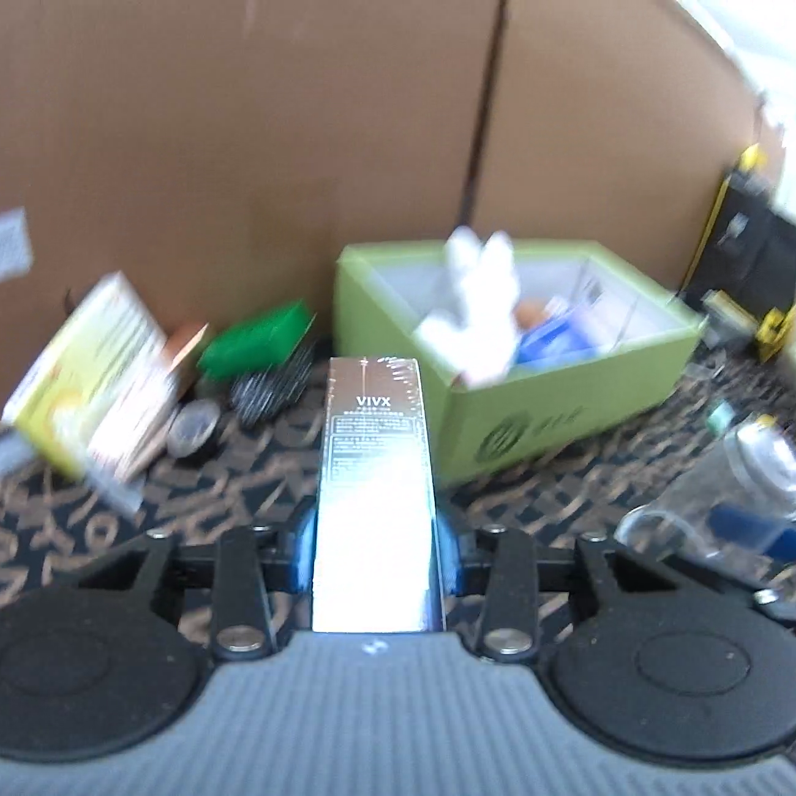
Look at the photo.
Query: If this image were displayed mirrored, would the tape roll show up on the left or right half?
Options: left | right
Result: right
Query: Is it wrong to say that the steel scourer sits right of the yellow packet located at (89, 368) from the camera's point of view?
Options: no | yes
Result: no
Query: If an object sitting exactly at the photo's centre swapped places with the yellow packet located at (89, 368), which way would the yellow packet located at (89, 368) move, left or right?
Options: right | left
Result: right
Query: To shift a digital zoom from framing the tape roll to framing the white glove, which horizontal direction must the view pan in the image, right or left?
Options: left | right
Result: right
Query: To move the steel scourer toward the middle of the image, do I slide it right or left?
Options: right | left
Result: right
